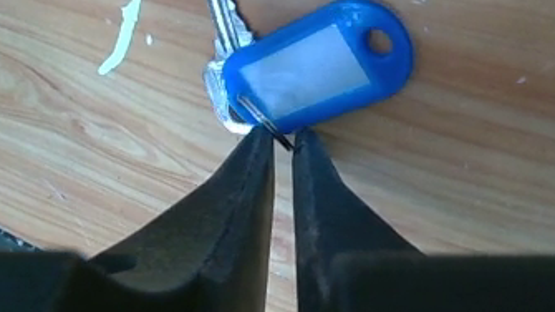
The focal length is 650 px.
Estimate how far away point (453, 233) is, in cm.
14.1
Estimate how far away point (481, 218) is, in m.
0.14
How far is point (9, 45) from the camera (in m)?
0.20
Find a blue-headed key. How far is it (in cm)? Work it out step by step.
Pixel: (340, 58)
Edges: (300, 18), (336, 114)
Span in pixels = √((336 - 300)² + (114 - 18)²) = 103 px
Real span ≈ 2.2 cm
Distance = focal length · real span / span in pixels = 650 · 2.2 / 103 = 13.9 cm
